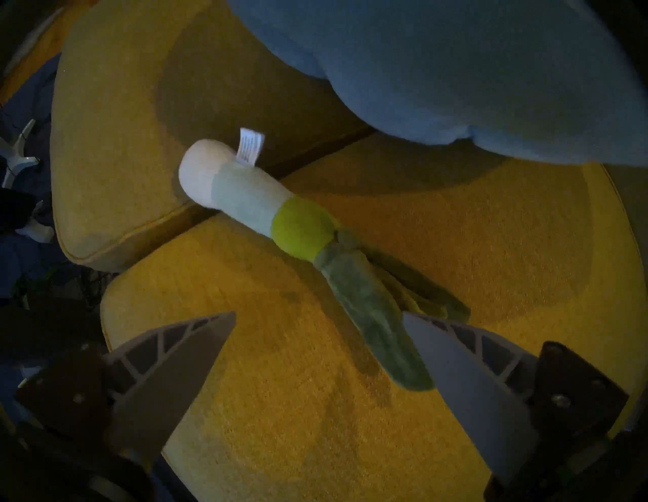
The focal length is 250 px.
From where the picture was taken, the point at 290,145 is about 25.2 cm away.
The point at 116,354 appears at a camera distance of 6.0 cm.
Between the point at 116,354 and the point at 290,145, the distance is 23.8 cm.
The direct distance between the point at 389,472 and the point at 371,423 works out to 4.5 cm.
The range from the camera to the point at 389,472 is 16.0 cm.
In this image, the point at 511,189 is behind the point at 371,423 by roughly 5.0 cm.
